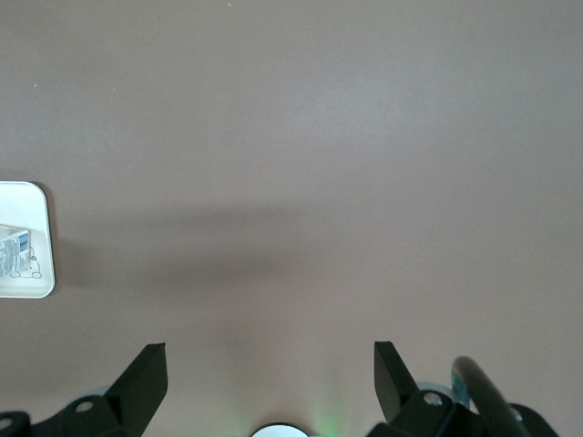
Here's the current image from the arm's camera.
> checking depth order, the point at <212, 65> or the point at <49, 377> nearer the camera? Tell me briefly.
The point at <212, 65> is in front.
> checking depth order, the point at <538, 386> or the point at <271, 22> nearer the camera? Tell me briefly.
The point at <271, 22> is in front.
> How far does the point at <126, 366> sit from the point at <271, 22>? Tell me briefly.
roughly 0.700 m
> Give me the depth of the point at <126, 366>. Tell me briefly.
The depth is 0.704 m.
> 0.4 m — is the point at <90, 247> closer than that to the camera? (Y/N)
N
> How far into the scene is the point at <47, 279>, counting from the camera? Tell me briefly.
I'd estimate 0.663 m.
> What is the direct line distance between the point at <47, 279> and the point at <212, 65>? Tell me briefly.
Somewhere around 0.505 m.
